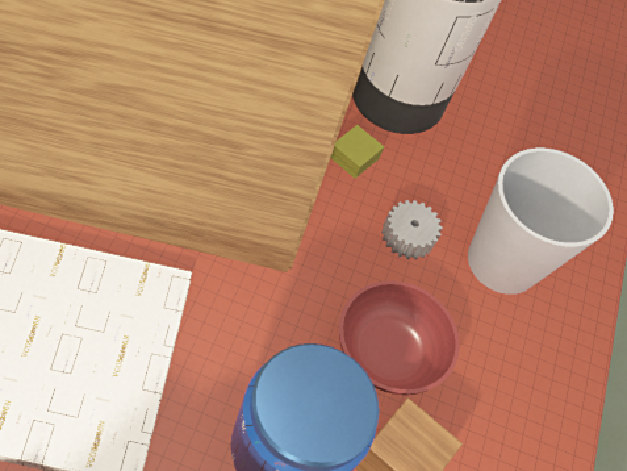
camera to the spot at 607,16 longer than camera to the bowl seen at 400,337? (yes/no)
Yes.

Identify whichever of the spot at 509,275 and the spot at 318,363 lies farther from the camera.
spot at 509,275

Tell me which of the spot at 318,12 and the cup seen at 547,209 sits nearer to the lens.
spot at 318,12

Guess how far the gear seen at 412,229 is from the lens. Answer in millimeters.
660

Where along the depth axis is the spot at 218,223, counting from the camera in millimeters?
596

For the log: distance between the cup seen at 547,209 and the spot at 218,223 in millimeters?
263

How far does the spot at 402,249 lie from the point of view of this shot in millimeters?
658

